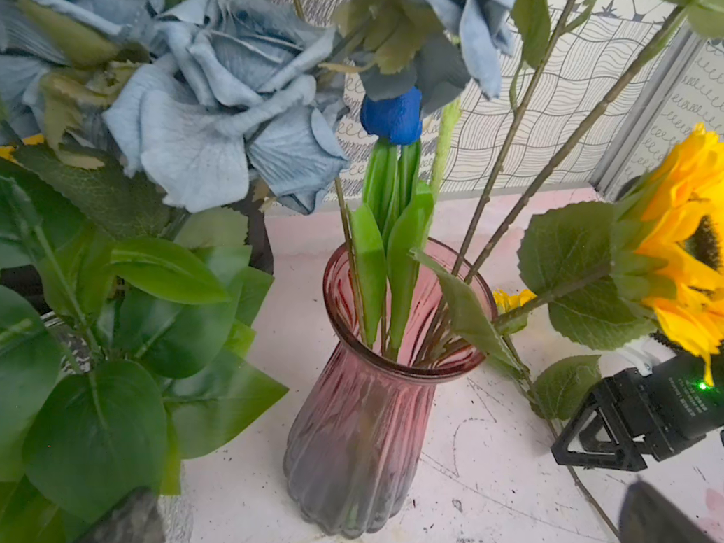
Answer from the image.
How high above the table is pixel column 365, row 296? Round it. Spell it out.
eight inches
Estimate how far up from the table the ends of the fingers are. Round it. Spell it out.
twelve inches
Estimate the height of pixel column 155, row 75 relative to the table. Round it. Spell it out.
twelve inches
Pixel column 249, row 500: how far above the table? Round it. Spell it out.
zero inches
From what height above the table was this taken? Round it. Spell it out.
sixteen inches
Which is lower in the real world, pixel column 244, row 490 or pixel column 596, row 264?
pixel column 244, row 490
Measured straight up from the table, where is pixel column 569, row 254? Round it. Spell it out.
eleven inches
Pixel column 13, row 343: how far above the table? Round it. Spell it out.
ten inches
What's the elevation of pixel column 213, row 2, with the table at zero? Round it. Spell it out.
thirteen inches
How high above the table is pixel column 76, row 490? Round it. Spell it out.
nine inches
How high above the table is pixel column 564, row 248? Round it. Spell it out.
eleven inches
